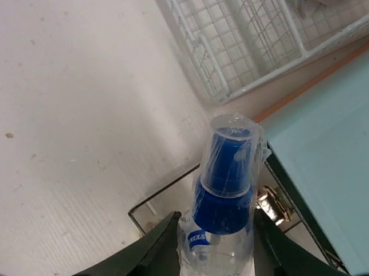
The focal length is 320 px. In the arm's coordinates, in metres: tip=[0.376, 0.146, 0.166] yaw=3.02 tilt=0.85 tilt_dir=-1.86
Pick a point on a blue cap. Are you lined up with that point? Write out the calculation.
Blue cap: pixel (226, 175)
Spot straight below the gripper: (218, 217)
Gap right in the image ≈ -0.002 m
Gap up in the image ≈ 0.021 m
Image right, in the arm's axes = (cos(yaw), sin(yaw)) = (cos(3.02), sin(3.02)) = (-0.993, 0.121)
Image up, in the arm's axes = (-sin(yaw), cos(yaw)) = (-0.121, -0.993)
Move = gap right × image right + gap up × image up = -0.002 × (-0.993, 0.121) + 0.021 × (-0.121, -0.993) = (-0.001, -0.021) m
New position = tip + move = (0.376, 0.146) + (-0.001, -0.021) = (0.375, 0.125) m
Length of the move = √((-0.001)² + (-0.021)²) = 0.021 m
Lined up (within 0.02 m)? 0.021 ≥ 0.02, so no
